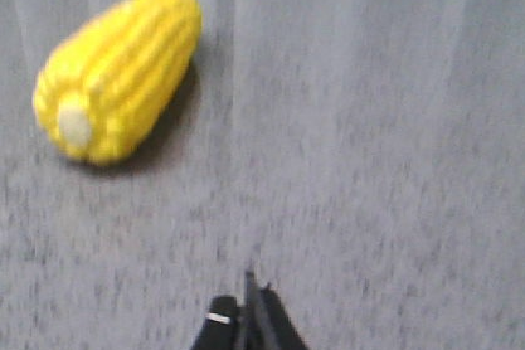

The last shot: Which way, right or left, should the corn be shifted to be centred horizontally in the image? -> Right.
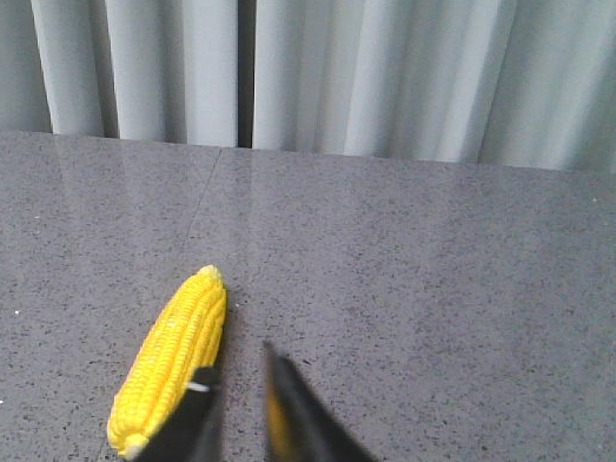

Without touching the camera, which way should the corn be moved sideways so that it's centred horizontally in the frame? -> Right.
